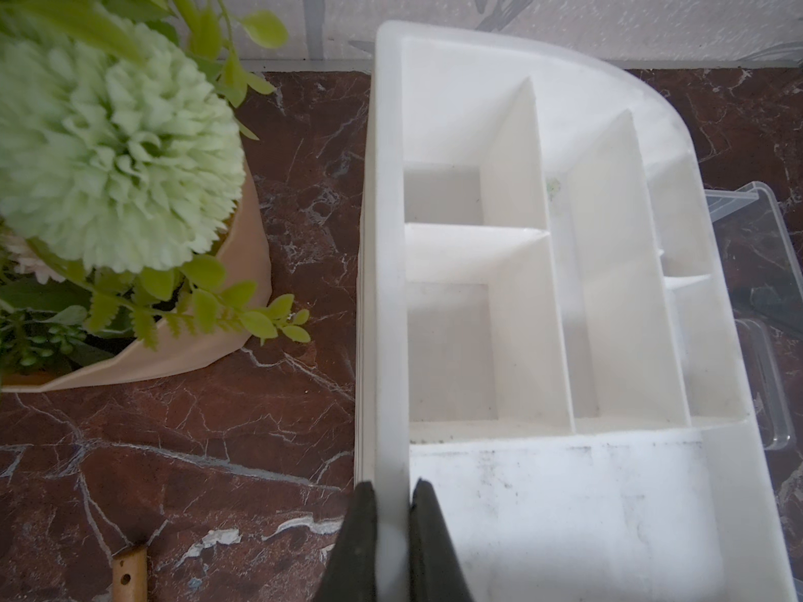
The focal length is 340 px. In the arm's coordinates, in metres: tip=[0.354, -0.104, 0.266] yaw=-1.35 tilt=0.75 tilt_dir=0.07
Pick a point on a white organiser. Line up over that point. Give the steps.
White organiser: pixel (388, 266)
Spot straight below the gripper: (396, 499)
Error right in the image ≈ -0.004 m
Error up in the image ≈ 0.059 m
Image right, in the arm's axes = (cos(yaw), sin(yaw)) = (cos(-1.35), sin(-1.35)) = (0.219, -0.976)
Image up, in the arm's axes = (-sin(yaw), cos(yaw)) = (0.976, 0.219)
Move = error right × image right + error up × image up = -0.004 × (0.219, -0.976) + 0.059 × (0.976, 0.219) = (0.057, 0.017) m
Goal = tip + move = (0.354, -0.104) + (0.057, 0.017) = (0.411, -0.087) m
Distance to move = √(0.057² + 0.017²) = 0.059 m
Lined up already (within 0.02 m)? 0.059 ≥ 0.02, so no
